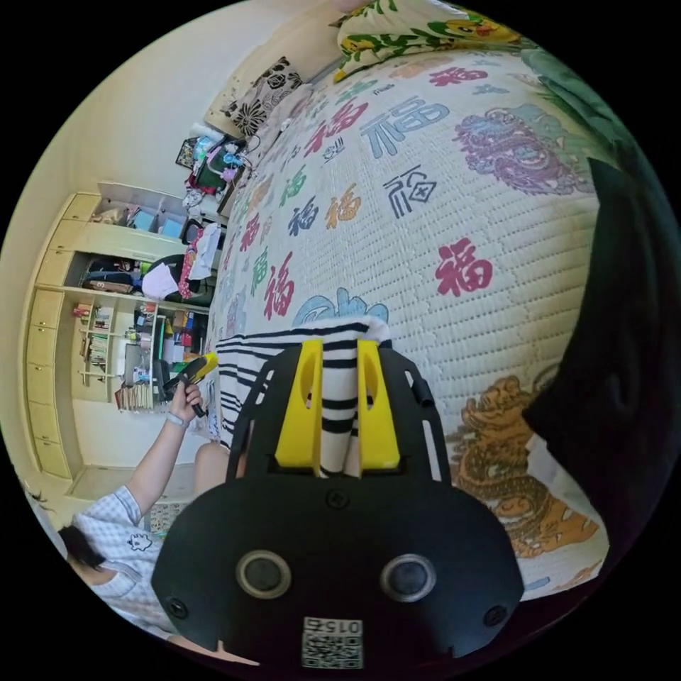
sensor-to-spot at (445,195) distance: 15.5 centimetres
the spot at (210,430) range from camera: 68.3 centimetres
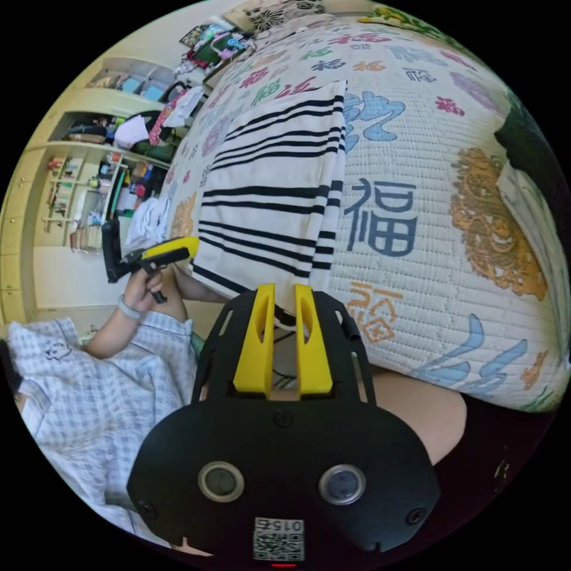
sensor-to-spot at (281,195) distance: 20.8 centimetres
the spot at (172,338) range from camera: 40.7 centimetres
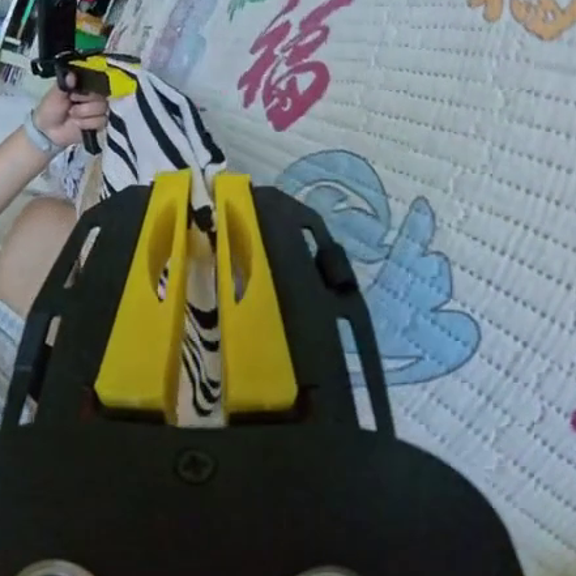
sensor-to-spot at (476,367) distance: 16.1 centimetres
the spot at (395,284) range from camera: 19.4 centimetres
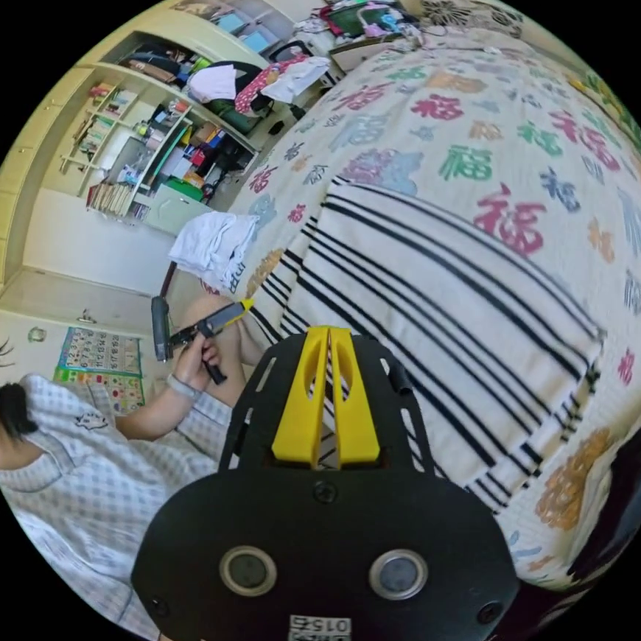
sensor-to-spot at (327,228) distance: 35.7 centimetres
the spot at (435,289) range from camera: 23.2 centimetres
